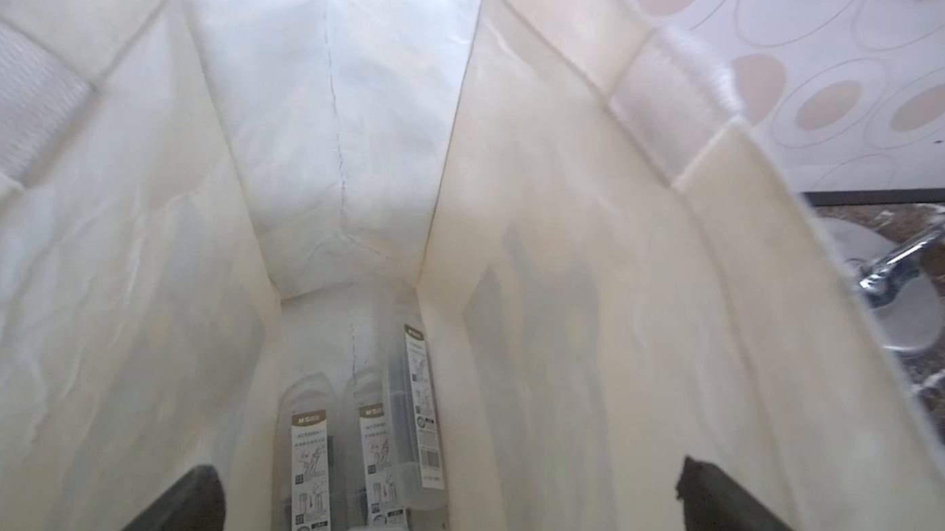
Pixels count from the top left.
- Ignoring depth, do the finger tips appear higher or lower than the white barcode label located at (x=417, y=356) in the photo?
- lower
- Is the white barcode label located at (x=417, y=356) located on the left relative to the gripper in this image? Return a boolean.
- true
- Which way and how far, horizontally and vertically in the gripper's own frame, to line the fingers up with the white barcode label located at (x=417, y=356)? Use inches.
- 1.0 in left, then 6.0 in down
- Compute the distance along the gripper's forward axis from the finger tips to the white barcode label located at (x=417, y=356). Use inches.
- approximately 8.4 in
